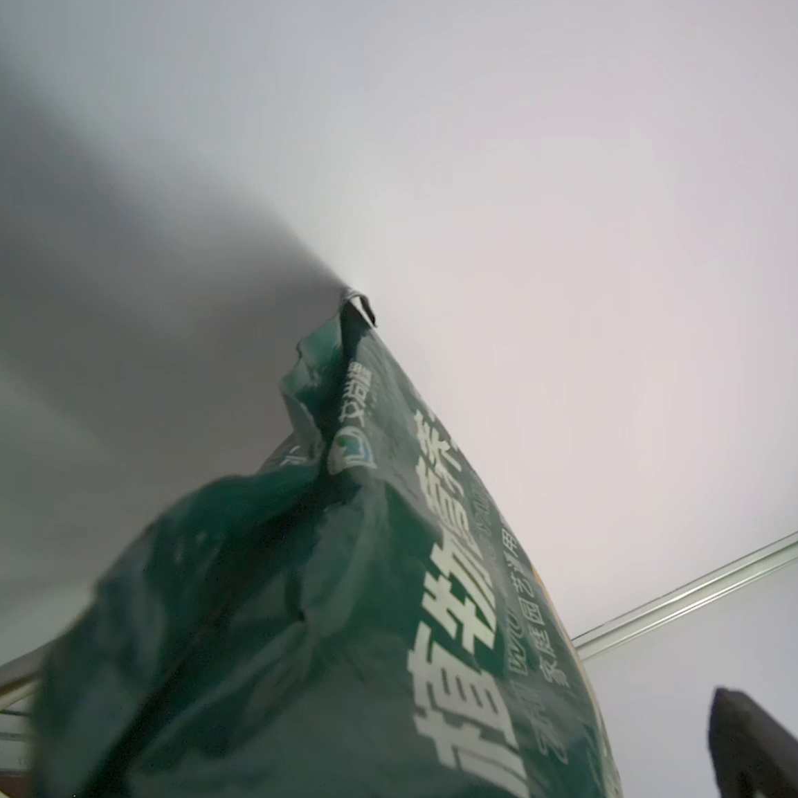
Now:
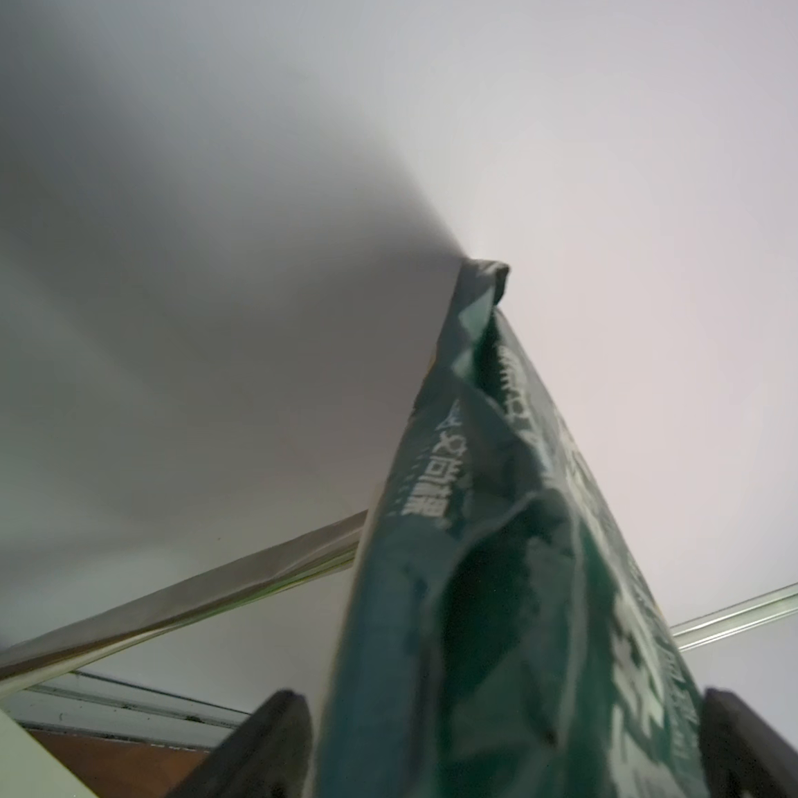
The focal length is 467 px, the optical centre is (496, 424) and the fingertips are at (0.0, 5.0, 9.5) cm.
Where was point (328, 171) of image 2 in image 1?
[201, 222]
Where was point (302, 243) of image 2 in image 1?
[189, 286]
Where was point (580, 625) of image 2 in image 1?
[367, 556]
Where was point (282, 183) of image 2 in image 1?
[160, 235]
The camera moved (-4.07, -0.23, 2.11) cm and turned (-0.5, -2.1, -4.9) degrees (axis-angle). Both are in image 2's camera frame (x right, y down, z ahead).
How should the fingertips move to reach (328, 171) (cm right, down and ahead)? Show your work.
Match in image 1: (201, 222)
Lens distortion: small
With the camera's turn undone = (201, 222) rotated by (0.5, 2.1, 4.9) degrees = (241, 198)
Shift in x = 241 - 328 = -87 px
Pixels from centre = 241 - 496 = -255 px
Depth = (focal length * move right - pixels from centre * move ahead) / shift = (467 * (-4.07) - (-255) * 2.11) / (-87) = (-1900.69 - (-538.05)) / (-87) = -1362.64 / (-87) = 15.7 cm
Right of the camera: about -5.6 cm
Down from the camera: about -8.0 cm
From the fingertips = (right, down, depth) - fingertips = (-5.6, -8.0, 15.7) - (0.0, 5.0, 9.5) = (-5.6, -13.0, 6.2) cm
Between the fingers? no
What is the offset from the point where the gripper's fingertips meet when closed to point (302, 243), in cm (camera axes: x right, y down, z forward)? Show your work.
Match in image 1: (189, 286)
Lens distortion: small
With the camera's turn undone = (189, 286) rotated by (0.5, 2.1, 4.9) degrees = (225, 260)
Shift in x = 225 - 302 = -77 px
Pixels from centre = 225 - 496 = -271 px
Depth = (focal length * move right - pixels from centre * move ahead) / shift = (467 * (-4.07) - (-271) * 2.11) / (-77) = (-1900.69 - (-571.81)) / (-77) = -1328.88 / (-77) = 17.3 cm
Right of the camera: about -7.2 cm
Down from the camera: about -6.3 cm
From the fingertips = (right, down, depth) - fingertips = (-7.2, -6.3, 17.3) - (0.0, 5.0, 9.5) = (-7.2, -11.3, 7.8) cm
Between the fingers? no
